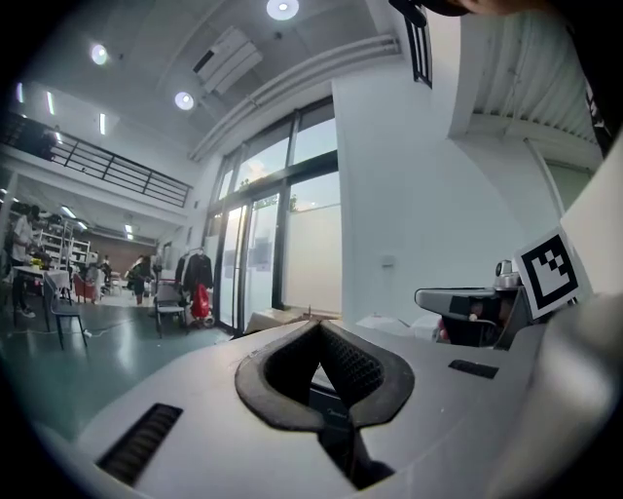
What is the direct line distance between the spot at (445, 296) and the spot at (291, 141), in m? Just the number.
2.998

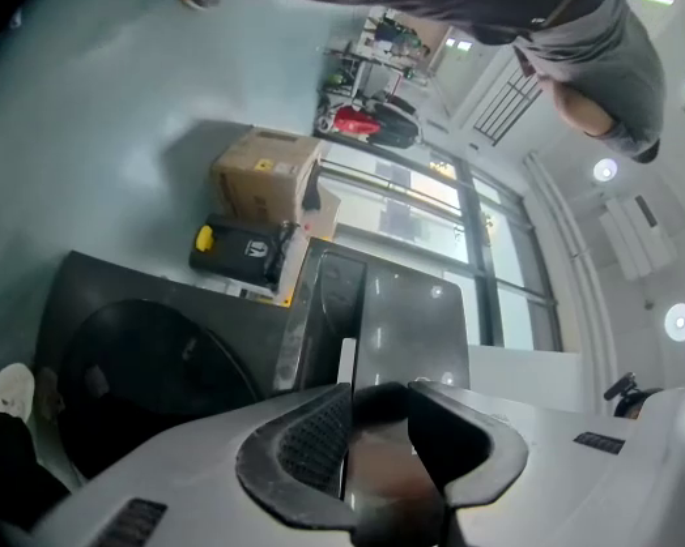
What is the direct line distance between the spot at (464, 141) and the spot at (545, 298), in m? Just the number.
3.254

